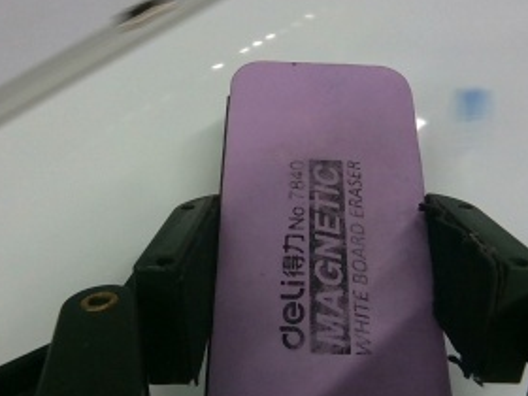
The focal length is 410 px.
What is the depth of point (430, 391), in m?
0.07
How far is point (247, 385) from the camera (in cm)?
7.5
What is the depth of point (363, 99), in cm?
10.0
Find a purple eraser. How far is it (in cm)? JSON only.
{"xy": [329, 359], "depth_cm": 7.7}
